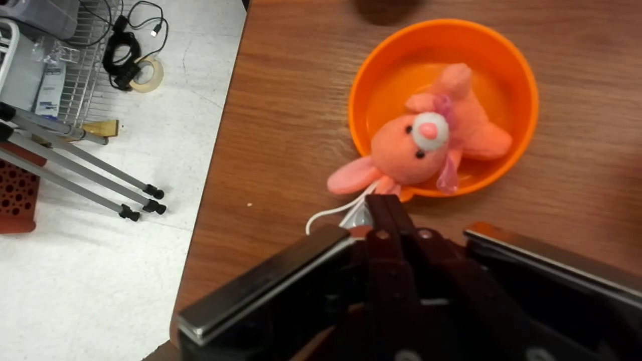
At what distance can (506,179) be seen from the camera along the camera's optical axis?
7.96 inches

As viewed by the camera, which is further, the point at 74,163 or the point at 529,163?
the point at 74,163

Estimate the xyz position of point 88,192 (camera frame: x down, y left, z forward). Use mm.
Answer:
(31, 588, 936)

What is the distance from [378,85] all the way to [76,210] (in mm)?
1219

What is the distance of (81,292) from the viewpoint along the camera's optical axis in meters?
1.090

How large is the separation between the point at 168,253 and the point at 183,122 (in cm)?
39.3

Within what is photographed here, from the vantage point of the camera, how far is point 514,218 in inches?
7.83

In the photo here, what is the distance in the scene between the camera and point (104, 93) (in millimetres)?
1185

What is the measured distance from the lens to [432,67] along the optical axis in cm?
21.5

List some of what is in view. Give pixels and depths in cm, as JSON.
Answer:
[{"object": "orange bowl", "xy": [451, 36], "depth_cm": 19.5}, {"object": "pink plush rabbit", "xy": [434, 129], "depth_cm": 16.4}]

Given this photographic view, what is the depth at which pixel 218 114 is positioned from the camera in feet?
3.610

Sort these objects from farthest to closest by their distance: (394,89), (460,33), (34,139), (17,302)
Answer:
1. (17,302)
2. (34,139)
3. (394,89)
4. (460,33)

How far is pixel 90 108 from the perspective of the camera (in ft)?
3.882

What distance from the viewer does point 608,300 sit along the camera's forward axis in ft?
0.306

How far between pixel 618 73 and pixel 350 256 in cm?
18.7

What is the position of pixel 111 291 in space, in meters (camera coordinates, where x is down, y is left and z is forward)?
(0.325, 0.607, 1.072)

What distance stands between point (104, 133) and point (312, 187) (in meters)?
1.142

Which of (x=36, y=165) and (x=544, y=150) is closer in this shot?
(x=544, y=150)
